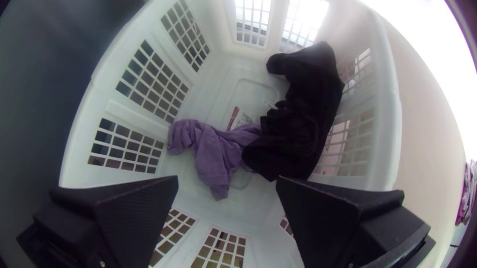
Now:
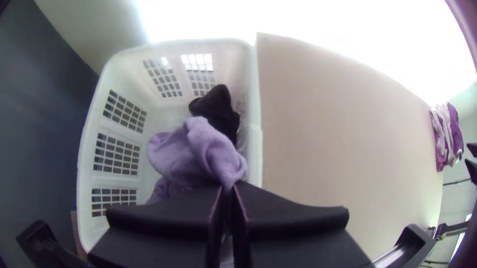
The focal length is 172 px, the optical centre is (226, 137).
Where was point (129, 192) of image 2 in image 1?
[154, 144]
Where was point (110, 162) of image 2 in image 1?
[144, 90]
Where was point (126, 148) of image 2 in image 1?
[172, 82]
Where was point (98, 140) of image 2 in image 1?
[140, 49]
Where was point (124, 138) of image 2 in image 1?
[175, 67]
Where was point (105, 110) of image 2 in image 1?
[166, 17]
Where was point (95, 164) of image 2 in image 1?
[121, 81]
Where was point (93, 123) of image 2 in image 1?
[143, 23]
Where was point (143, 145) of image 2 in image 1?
[193, 87]
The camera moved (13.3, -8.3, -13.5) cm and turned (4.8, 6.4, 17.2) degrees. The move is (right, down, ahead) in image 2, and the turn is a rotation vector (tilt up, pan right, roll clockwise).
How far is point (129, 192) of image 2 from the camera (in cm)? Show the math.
Match in image 1: (154, 144)
Lens distortion: too large to triangulate
Estimated depth ≈ 47.0 cm
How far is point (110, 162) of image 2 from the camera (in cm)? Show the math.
Match in image 1: (144, 90)
Lens distortion: too large to triangulate
Estimated depth ≈ 40.7 cm
